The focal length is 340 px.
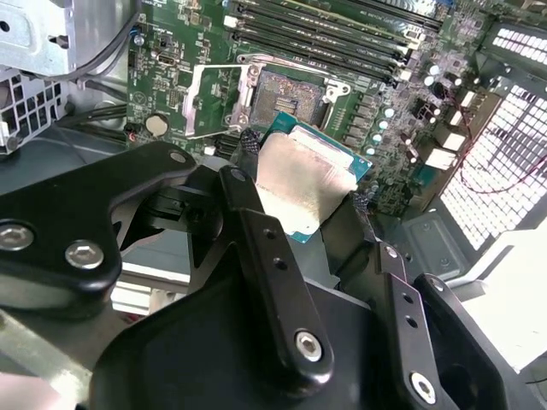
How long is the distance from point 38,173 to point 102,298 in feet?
0.93

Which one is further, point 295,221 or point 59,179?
point 295,221

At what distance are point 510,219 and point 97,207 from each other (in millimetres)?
263

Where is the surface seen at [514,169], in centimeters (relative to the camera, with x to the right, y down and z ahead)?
(17.6, -2.5, 24.4)

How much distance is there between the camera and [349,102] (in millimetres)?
309

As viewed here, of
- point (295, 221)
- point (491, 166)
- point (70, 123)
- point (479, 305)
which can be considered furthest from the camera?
point (70, 123)

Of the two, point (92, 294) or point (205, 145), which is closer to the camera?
point (92, 294)

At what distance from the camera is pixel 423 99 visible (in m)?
0.30

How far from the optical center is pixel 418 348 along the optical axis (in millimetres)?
76

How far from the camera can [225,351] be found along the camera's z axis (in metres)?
0.06

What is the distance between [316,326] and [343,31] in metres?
0.27

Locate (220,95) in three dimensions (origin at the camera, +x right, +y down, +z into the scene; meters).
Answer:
(-0.046, -0.098, 0.308)

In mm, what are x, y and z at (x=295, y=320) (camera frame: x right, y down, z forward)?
(5, 23, 66)

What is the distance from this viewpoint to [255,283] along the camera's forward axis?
0.239 ft

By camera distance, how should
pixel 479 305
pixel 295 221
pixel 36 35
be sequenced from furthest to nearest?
1. pixel 479 305
2. pixel 36 35
3. pixel 295 221

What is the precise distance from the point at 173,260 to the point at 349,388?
0.630 feet

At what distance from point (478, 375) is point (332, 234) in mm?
71

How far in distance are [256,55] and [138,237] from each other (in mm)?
229

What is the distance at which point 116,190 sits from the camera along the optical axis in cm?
8.1

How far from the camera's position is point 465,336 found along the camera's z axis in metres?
0.10

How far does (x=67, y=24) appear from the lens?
206 millimetres

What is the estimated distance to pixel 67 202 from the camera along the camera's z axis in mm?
72

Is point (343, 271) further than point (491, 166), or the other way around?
point (491, 166)
